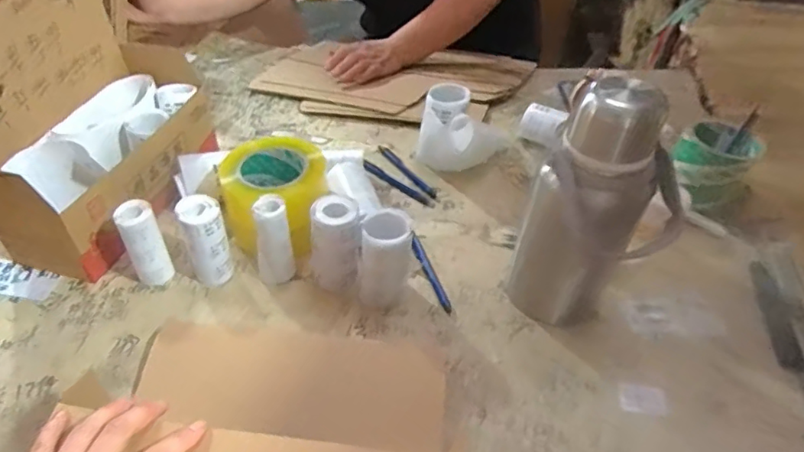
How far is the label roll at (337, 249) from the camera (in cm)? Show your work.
Edge pixels: (336, 195), (333, 292)
Actual span ≈ 10.6 cm
Span in the image = √((336 - 333)² + (292 - 195)²) = 97 px
Focal length ≈ 550 px
Depth = focal length × actual span / span in the image = 550 × 10.6 / 97 = 60.1 cm
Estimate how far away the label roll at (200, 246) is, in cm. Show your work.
Edge pixels: (190, 195), (219, 286)
Actual span ≈ 10.8 cm
Span in the image = √((219 - 190)² + (286 - 195)²) = 96 px
Depth = focal length × actual span / span in the image = 550 × 10.8 / 96 = 61.9 cm
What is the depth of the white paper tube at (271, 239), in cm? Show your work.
Edge pixels: (264, 195), (280, 285)
Actual span ≈ 10.0 cm
Span in the image = √((280 - 264)² + (285 - 195)²) = 91 px
Depth = focal length × actual span / span in the image = 550 × 10.0 / 91 = 60.4 cm
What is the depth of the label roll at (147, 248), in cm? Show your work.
Edge pixels: (128, 200), (163, 285)
Actual span ≈ 10.5 cm
Span in the image = √((163 - 128)² + (285 - 200)²) = 92 px
Depth = focal length × actual span / span in the image = 550 × 10.5 / 92 = 62.8 cm
